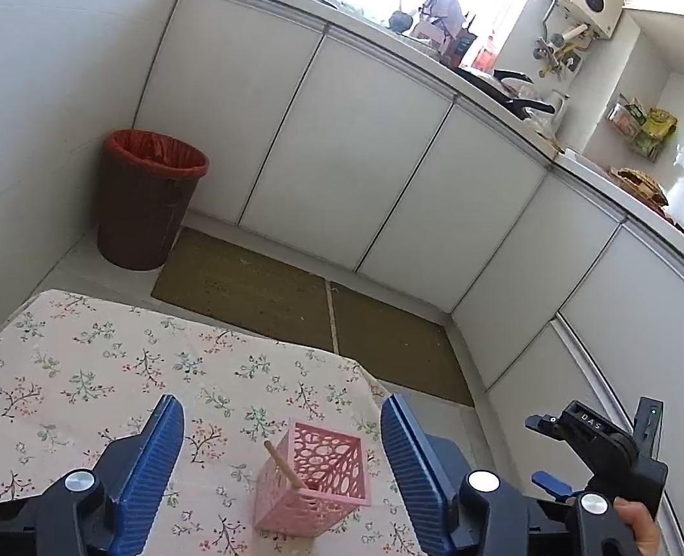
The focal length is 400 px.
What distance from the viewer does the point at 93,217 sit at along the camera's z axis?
0.954m

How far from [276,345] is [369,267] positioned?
0.815m

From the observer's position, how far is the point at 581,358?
845 millimetres

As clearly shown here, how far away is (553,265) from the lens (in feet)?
3.439

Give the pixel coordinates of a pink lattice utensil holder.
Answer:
(314, 480)

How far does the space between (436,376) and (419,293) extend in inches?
12.16

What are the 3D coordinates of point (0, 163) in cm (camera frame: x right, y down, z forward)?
(-49.4, -18.5, 41.5)

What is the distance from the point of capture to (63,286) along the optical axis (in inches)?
29.86

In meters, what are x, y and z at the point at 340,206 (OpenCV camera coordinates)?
(-0.001, -0.216, 1.194)

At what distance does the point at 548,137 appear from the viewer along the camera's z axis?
1.407 meters

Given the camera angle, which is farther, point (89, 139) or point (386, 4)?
point (386, 4)

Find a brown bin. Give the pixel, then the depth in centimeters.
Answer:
(149, 201), 82.5 centimeters

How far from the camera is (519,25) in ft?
4.558

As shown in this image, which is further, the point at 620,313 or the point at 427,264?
the point at 427,264

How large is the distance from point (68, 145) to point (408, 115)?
866 millimetres

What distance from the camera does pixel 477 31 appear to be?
4.788 feet

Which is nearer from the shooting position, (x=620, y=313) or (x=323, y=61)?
(x=620, y=313)

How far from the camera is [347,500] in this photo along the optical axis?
0.292 metres

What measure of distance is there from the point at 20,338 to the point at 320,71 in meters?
0.940
